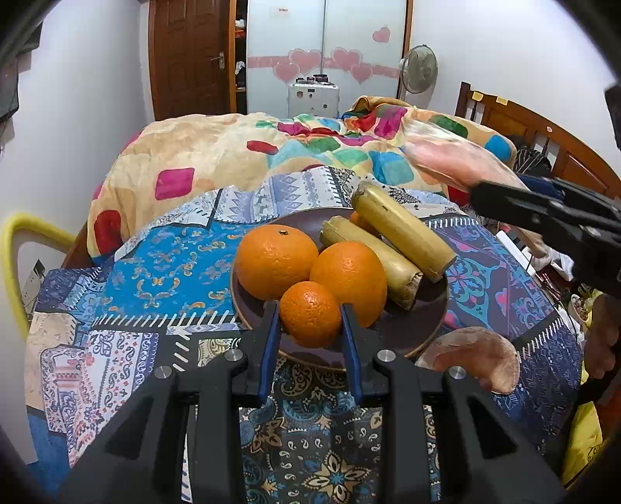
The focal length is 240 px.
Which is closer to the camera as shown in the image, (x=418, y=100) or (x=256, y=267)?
(x=256, y=267)

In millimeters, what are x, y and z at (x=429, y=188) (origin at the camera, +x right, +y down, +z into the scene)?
(288, -151, 521)

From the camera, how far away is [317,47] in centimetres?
141.6

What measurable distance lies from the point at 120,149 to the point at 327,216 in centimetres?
213.5

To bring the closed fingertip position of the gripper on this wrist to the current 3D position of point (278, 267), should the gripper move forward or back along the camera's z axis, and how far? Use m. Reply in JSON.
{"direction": "forward", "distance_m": 0.030}

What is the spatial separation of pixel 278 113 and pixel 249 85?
1.164 ft

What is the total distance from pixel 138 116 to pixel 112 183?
208.7 centimetres

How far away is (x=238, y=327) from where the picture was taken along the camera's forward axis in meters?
0.179

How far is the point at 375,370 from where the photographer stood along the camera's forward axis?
7.3 cm

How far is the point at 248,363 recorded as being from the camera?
0.244 ft

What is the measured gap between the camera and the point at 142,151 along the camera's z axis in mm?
473

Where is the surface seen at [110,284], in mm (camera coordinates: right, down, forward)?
(-236, 40, 203)

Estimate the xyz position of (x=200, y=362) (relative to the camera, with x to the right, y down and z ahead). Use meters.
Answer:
(-0.084, 0.086, 0.153)

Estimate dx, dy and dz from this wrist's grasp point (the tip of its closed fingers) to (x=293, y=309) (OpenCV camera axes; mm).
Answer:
(-8, -8, -27)

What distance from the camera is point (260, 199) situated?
0.410m

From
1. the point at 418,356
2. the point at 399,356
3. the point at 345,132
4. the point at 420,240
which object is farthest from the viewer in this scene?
the point at 345,132

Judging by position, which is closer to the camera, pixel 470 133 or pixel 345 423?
pixel 345 423

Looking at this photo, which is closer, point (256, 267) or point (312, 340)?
point (312, 340)

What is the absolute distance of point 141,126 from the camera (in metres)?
1.720

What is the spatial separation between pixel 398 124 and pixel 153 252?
0.843 m

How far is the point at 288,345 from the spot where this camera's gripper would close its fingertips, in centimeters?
3.8

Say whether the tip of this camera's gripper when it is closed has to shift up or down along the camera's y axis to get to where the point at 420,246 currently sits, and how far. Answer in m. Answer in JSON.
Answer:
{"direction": "up", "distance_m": 0.038}

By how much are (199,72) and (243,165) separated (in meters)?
2.243

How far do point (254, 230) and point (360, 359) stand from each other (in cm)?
12.9

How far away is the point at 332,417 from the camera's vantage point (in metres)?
0.128

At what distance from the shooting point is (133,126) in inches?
61.44

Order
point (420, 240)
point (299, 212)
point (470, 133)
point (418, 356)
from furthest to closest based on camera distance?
1. point (470, 133)
2. point (299, 212)
3. point (420, 240)
4. point (418, 356)
